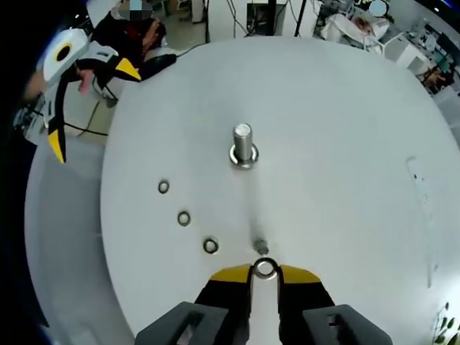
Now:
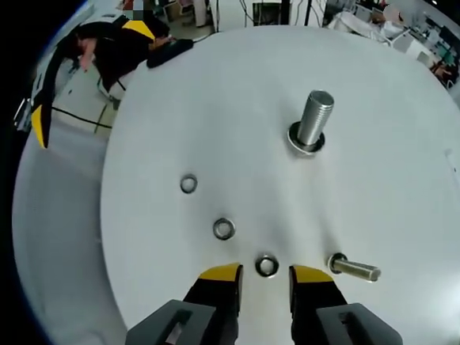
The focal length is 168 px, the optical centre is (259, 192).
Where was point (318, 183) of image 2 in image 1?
[254, 188]
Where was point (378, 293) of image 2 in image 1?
hidden
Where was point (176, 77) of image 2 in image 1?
[158, 96]
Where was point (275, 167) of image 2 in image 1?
[223, 176]
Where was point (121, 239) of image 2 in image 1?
[116, 228]
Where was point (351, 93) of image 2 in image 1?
[303, 107]
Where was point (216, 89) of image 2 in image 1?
[187, 111]
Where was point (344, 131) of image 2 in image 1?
[284, 144]
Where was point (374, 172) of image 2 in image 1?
[307, 178]
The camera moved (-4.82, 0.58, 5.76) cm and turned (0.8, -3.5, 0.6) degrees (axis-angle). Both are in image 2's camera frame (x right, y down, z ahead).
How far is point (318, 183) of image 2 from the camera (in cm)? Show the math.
Match in image 1: (254, 188)
Lens distortion: small
Corrected for the turn = (254, 188) rotated by (-0.8, 3.5, -0.6) degrees = (264, 190)
Shift in x = 264 - 318 = -54 px
Pixels from centre = 264 - 259 = 5 px
Depth = (focal length * move right - pixels from centre * move ahead) / shift = (168 * (-4.82) - 5 * 5.76) / (-54) = (-809.76 - 28.8) / (-54) = -838.56 / (-54) = 15.5 cm
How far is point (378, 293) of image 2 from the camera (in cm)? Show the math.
Match in image 1: hidden, so can't triangulate
Estimated depth ≈ 11.6 cm
